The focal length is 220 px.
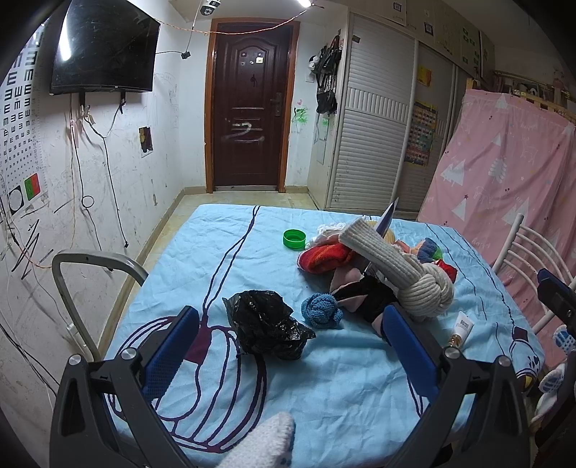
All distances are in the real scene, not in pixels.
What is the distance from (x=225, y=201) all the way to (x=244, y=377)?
2.237 m

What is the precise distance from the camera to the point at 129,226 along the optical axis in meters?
1.123

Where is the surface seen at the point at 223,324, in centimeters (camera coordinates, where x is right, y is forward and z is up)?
(-6.2, 19.3, -7.5)

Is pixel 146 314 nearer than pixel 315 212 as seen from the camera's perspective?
Yes

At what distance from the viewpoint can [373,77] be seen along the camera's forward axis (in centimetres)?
138.8

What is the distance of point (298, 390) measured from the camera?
0.146 metres

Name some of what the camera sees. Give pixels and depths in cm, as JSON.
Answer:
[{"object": "crumpled black plastic bag", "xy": [265, 329], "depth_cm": 15.3}, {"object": "blue bedsheet", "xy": [342, 389], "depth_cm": 14.7}]

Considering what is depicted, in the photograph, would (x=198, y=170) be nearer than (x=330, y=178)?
No

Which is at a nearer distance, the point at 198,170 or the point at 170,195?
the point at 170,195

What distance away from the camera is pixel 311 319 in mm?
188

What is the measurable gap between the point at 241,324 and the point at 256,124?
2396 mm

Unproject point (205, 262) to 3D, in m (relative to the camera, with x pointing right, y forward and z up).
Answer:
(-0.106, 0.266, -0.022)

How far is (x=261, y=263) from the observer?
27.7cm

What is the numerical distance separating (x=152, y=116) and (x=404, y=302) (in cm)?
188.2

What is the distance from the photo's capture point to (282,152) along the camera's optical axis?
7.475 ft

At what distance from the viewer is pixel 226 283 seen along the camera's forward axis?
9.49 inches

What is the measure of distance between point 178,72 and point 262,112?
1.041 metres

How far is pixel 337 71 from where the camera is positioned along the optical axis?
139.4 centimetres
